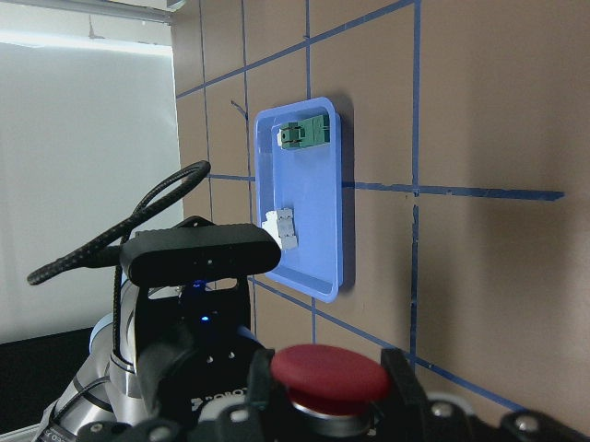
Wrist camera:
Comparing pixel (520, 17) with pixel (76, 164), the object at greater depth is pixel (76, 164).
From the viewpoint of this photo, pixel (369, 243) is 25.8 inches away.
The depth of pixel (298, 285) is 31.3 inches.
Straight-line distance, pixel (348, 334) to pixel (76, 164): 64.3 inches.
Of pixel (348, 334) and pixel (167, 411), the one in front from the camera's view is pixel (167, 411).
